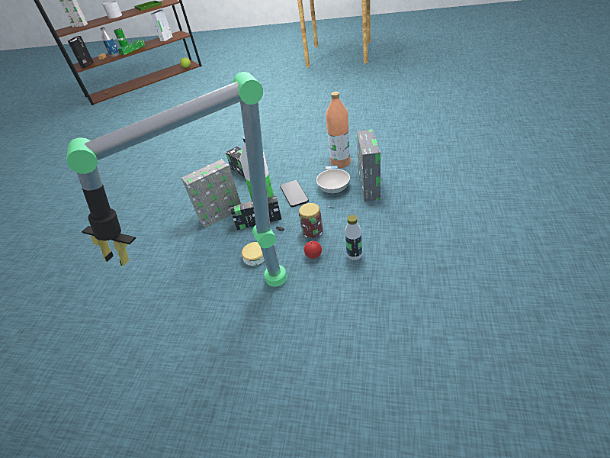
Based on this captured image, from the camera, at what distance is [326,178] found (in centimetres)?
156.4

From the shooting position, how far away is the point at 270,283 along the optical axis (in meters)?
1.197

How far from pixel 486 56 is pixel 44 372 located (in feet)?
8.598

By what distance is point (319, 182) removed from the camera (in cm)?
153.5

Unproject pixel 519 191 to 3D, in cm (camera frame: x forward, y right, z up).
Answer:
(138.2, 77.5, 13.6)

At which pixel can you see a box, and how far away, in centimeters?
(369, 165), 134.4 centimeters

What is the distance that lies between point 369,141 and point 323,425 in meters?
0.926

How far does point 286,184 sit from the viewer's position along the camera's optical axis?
5.212 feet

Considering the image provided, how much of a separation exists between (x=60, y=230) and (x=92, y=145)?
102.2 cm

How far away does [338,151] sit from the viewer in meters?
1.582

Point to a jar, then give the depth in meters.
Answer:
(310, 220), 1.283 meters

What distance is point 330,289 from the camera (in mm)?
1171

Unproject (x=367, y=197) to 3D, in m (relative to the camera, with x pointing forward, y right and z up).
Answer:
(1.440, 0.234, 0.119)

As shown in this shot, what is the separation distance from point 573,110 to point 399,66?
0.992m

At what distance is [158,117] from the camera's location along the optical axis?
779 mm

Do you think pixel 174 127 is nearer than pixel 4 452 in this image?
Yes

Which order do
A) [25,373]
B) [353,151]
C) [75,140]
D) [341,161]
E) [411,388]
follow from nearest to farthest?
[75,140], [411,388], [25,373], [341,161], [353,151]

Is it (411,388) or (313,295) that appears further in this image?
(313,295)

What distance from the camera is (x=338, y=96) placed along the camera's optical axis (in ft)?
4.779

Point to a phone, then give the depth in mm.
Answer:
[293, 193], 1536 mm

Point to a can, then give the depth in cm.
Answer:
(252, 254), 127.6 cm
